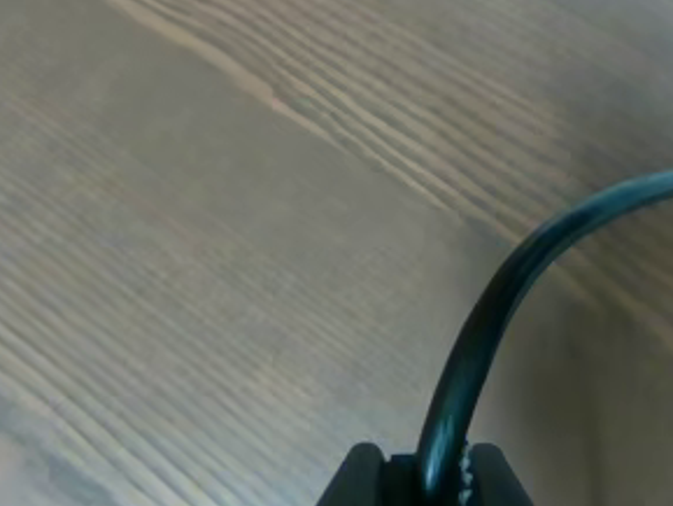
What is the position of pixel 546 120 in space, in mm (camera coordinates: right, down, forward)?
(111, -70, 387)

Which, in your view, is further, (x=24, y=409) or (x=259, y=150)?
(x=259, y=150)

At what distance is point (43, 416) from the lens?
35.4 cm

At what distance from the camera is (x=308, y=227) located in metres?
0.376

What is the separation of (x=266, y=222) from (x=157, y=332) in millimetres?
72

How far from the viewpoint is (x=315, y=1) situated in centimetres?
42.5

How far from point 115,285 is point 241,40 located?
5.84 inches

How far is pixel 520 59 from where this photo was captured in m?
0.402

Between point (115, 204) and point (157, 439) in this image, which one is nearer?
point (157, 439)

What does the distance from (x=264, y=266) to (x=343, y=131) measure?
0.270 ft

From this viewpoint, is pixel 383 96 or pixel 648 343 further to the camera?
pixel 383 96

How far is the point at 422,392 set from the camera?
34.3 centimetres

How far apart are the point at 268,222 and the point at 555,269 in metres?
0.142

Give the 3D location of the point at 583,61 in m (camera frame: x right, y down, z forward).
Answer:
(0.135, -0.105, 0.399)

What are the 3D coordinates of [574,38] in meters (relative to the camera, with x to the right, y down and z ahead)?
(0.132, -0.119, 0.405)

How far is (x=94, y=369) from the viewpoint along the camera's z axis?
36.0cm

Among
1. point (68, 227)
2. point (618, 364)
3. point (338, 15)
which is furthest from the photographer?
point (338, 15)

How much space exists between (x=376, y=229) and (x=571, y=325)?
10.5cm

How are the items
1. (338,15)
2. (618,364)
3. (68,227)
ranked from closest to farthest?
1. (618,364)
2. (68,227)
3. (338,15)

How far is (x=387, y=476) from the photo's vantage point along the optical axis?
8.8cm

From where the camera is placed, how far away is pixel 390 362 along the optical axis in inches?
13.75

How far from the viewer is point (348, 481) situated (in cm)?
8.2
